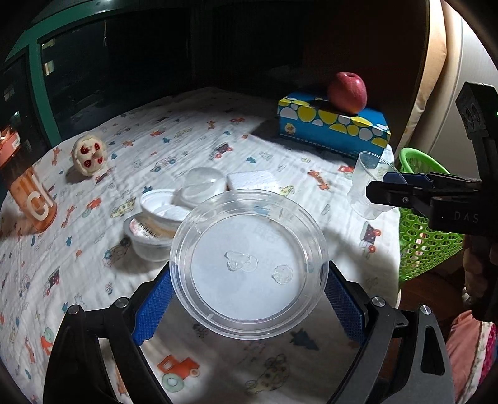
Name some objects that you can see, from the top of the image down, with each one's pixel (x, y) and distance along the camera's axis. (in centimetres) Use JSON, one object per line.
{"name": "red apple", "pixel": [347, 92], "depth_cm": 25.3}
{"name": "blue tissue box", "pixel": [304, 117], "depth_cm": 31.7}
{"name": "round plastic container", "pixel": [200, 184], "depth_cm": 23.2}
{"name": "round plastic container", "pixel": [161, 206], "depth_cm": 21.4}
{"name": "round plastic container", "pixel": [151, 243], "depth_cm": 16.3}
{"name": "round plastic container", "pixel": [249, 264], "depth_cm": 11.7}

